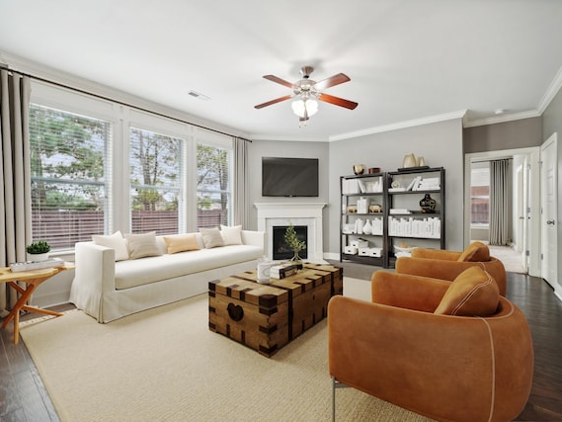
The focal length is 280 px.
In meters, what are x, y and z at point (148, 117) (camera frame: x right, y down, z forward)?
(-1.94, -1.37, 3.99)

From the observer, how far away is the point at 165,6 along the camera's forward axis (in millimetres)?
2084

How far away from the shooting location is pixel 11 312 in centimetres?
246

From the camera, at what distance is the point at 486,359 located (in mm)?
1031

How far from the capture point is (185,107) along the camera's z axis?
13.6ft

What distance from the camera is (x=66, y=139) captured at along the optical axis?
3218mm

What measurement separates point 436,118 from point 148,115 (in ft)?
14.8

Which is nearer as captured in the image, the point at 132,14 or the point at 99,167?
the point at 132,14

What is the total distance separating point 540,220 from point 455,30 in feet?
11.7

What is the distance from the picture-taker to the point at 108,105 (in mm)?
3542

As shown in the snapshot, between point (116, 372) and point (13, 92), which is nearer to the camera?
point (116, 372)

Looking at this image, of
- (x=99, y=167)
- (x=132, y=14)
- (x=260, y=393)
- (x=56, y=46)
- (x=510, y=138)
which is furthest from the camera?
(x=510, y=138)

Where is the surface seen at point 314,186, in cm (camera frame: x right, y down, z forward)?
(70, -52, 584)

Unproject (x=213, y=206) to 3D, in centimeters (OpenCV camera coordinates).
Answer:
(-124, -9, 507)

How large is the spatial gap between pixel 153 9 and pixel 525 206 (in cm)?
587

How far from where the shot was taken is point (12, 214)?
267 centimetres

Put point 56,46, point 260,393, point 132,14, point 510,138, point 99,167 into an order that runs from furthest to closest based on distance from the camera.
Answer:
point 510,138 > point 99,167 > point 56,46 > point 132,14 > point 260,393

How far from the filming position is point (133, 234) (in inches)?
137

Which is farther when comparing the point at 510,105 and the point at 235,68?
the point at 510,105

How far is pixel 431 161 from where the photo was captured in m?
4.72

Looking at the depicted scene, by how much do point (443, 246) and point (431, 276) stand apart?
237cm

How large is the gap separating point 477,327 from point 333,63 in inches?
106

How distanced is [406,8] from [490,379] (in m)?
2.41
